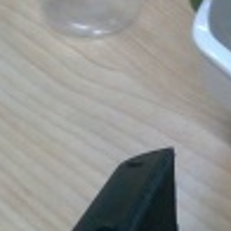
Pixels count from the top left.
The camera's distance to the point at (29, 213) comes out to 199 millimeters.
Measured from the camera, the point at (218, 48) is 152 millimeters away.
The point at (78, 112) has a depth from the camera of 231 millimeters.
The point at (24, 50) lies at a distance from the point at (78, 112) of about 50 millimeters.
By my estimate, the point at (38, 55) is 260 millimeters from the camera.
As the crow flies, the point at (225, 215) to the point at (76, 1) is 121 millimeters.
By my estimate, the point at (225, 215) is 184 millimeters from the camera.
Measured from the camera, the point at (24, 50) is 263 millimeters away.
